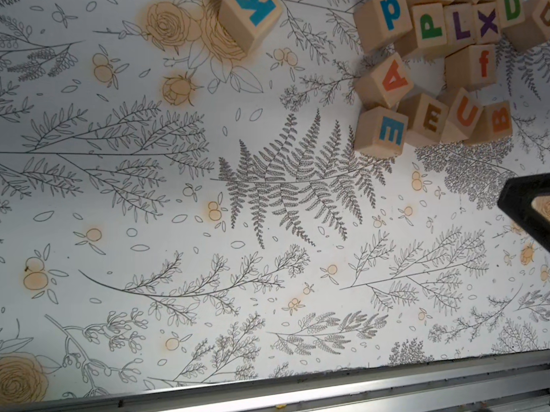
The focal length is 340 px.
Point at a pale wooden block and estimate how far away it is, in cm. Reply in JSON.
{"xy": [379, 135], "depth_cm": 25.9}
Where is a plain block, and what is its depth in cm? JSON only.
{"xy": [529, 33], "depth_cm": 31.4}
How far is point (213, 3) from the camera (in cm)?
23.6
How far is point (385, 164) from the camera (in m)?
0.298
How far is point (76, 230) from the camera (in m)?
0.220
